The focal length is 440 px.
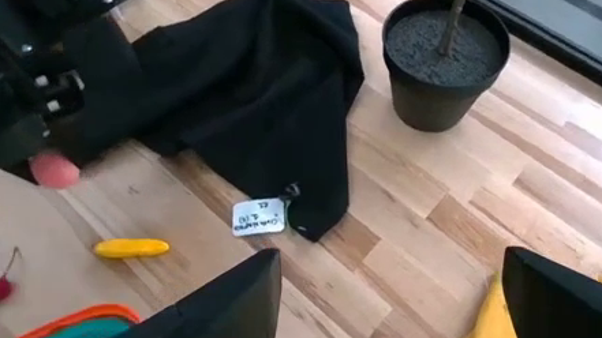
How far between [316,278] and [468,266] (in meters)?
0.144

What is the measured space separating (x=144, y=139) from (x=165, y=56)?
10.3 centimetres

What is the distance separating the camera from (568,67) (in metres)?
0.504

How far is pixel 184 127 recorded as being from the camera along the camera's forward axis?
488 millimetres

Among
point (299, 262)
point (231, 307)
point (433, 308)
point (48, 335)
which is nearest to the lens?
point (231, 307)

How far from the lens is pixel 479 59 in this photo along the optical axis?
41.5 cm

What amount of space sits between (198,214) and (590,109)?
44.5 cm

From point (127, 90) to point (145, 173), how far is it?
9.9 centimetres

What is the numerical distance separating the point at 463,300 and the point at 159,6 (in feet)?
1.681

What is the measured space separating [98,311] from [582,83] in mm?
541

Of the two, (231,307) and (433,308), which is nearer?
(231,307)

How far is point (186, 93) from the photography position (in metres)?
0.485

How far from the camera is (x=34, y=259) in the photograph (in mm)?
437

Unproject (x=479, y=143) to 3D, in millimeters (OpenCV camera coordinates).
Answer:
(194, -28, 462)

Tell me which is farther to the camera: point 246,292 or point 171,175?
point 171,175

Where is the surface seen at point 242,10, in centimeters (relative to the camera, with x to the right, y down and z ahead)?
(-6.4, -17.9, 51.9)

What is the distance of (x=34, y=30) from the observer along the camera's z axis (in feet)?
1.847

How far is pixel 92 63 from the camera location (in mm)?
320

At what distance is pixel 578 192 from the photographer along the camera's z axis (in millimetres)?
424

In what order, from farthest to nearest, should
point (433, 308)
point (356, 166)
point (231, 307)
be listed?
point (356, 166)
point (433, 308)
point (231, 307)

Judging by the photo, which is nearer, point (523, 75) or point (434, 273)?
point (434, 273)

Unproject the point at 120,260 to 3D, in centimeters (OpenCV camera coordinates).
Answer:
(-16.6, 8.6, 42.9)

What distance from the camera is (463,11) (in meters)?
0.446
